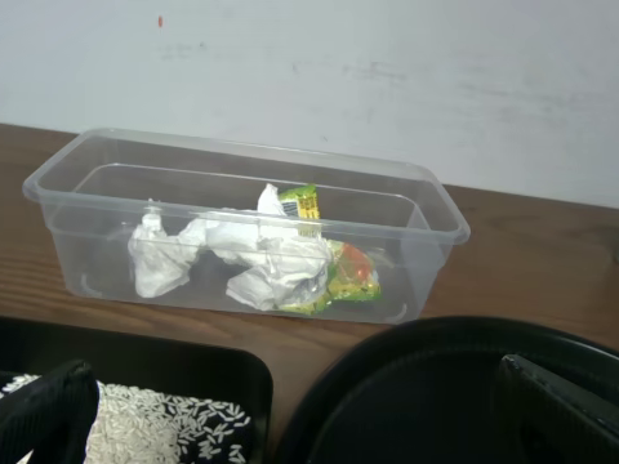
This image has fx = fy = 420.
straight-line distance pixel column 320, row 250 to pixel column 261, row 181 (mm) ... 138
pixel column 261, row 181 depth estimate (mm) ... 414
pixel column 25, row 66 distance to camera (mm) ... 560
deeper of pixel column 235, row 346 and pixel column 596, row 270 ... pixel column 596, row 270
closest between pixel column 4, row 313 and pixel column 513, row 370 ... pixel column 513, row 370
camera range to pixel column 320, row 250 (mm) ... 305
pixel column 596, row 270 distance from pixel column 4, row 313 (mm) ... 583
